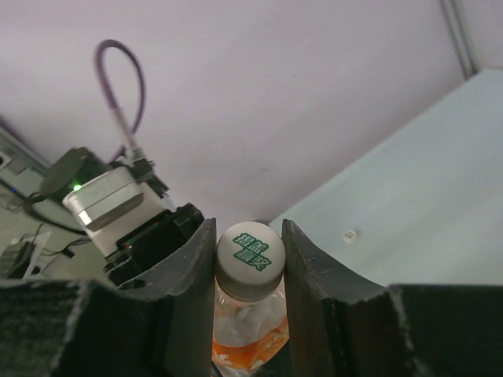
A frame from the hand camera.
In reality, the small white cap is 26 mm wide.
